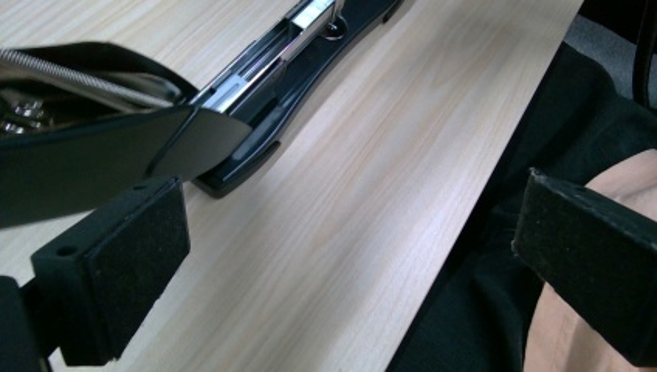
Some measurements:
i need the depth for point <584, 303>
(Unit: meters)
Maybe 0.074 m.
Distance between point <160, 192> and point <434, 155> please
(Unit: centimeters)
I get 18.4 cm.
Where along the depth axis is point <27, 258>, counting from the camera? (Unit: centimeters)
That's 17.1 cm.
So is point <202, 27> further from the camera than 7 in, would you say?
yes
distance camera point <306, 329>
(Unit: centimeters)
17.9 cm.
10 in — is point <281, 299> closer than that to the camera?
yes
